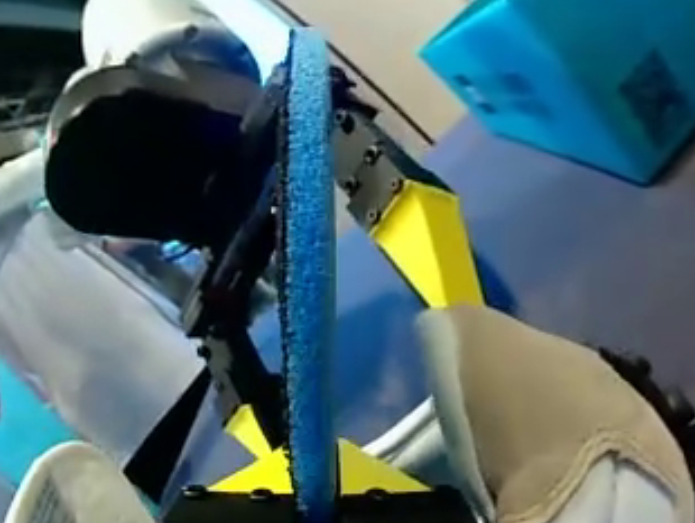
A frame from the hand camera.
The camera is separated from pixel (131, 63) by 20.9 centimeters.
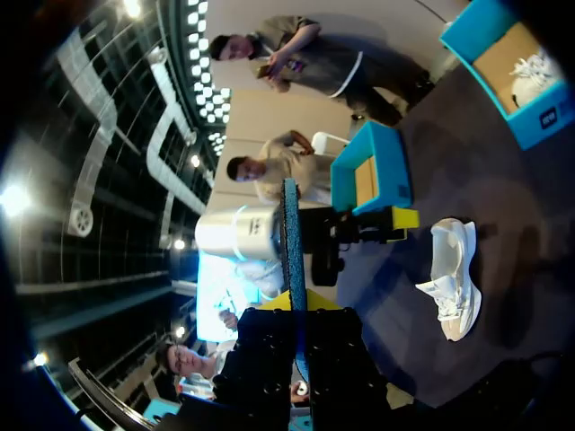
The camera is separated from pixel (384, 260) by 65.4 centimeters.
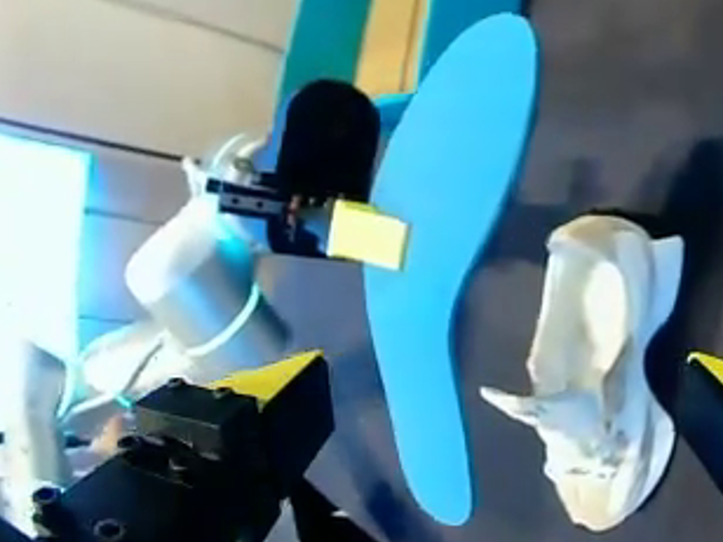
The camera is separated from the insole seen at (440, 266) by 19.7 centimeters.
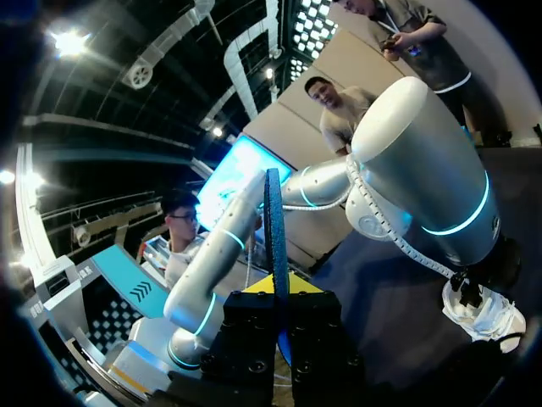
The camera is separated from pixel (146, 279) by 185.3 centimeters.
